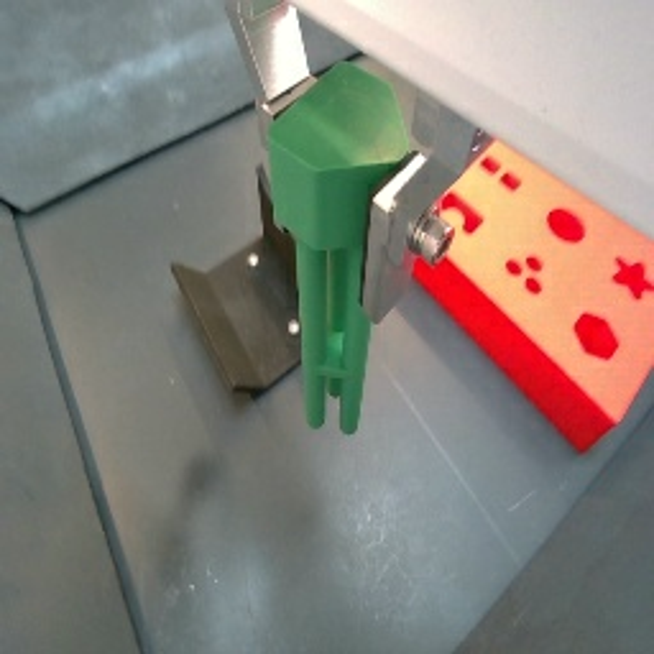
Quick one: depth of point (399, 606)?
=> ~28.6 cm
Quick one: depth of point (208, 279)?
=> ~40.1 cm
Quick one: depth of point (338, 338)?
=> ~19.1 cm
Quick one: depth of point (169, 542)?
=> ~30.2 cm
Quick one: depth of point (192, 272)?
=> ~38.7 cm
